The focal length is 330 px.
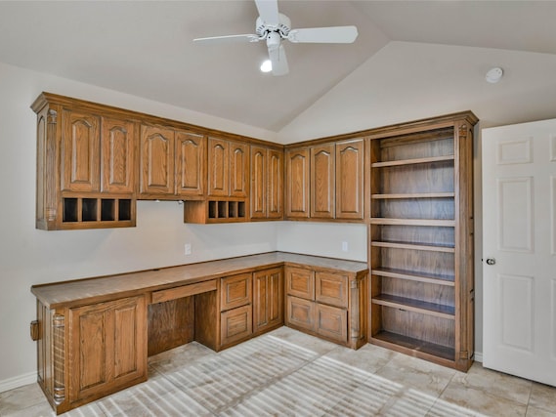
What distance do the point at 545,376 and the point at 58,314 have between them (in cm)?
395

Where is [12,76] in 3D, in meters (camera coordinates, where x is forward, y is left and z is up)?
(2.72, 2.17, 1.08)

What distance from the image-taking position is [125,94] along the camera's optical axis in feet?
10.9

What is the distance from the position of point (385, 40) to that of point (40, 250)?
3.99 meters

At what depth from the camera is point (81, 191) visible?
2713mm

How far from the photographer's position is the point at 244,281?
146 inches

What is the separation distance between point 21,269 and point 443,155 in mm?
4085

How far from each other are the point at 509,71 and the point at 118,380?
4.40 metres

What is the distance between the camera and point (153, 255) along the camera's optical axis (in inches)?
139

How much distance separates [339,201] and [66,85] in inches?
117

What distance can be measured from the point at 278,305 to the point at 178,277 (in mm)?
1449

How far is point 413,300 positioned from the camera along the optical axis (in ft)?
11.9

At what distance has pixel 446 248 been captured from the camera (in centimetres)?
316

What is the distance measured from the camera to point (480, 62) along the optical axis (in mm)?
3143

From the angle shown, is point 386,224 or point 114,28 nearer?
point 114,28

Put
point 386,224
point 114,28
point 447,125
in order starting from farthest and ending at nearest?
point 386,224 > point 447,125 > point 114,28

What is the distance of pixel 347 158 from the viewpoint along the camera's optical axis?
12.6 ft

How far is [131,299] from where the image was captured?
2.79 metres

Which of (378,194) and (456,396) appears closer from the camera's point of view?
(456,396)

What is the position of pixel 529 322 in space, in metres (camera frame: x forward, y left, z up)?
(2.82, -2.19, -1.00)

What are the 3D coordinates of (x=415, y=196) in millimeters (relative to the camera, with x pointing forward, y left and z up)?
(3376, -1432, 122)

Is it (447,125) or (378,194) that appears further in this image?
(378,194)

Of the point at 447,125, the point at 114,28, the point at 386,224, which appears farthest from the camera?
the point at 386,224
